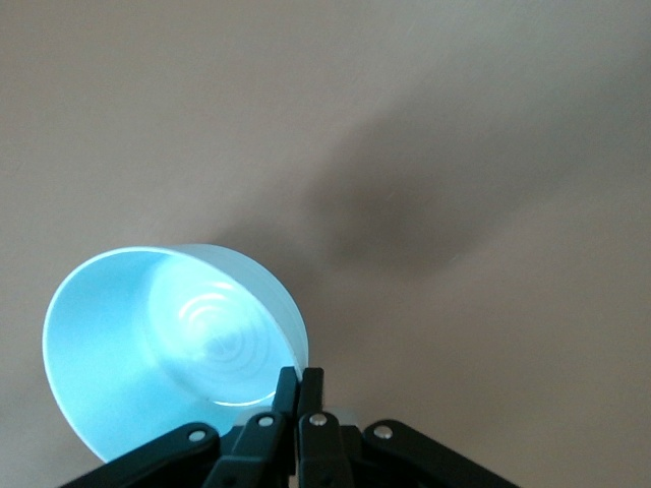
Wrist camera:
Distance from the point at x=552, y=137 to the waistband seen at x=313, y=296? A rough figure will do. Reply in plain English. This photo doesn't show any waistband.
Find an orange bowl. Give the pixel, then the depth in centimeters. No orange bowl in view, so I can't say.
depth of the bowl seen at x=172, y=346
A rough figure will do. Reply in plain English. About 21 cm.
For the log: distance between the point at x=252, y=212 and the point at x=388, y=55? A rough figure will do. Reply in plain English. Around 15 cm.
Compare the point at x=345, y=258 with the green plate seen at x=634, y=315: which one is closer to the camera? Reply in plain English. I can't find the green plate in this picture.
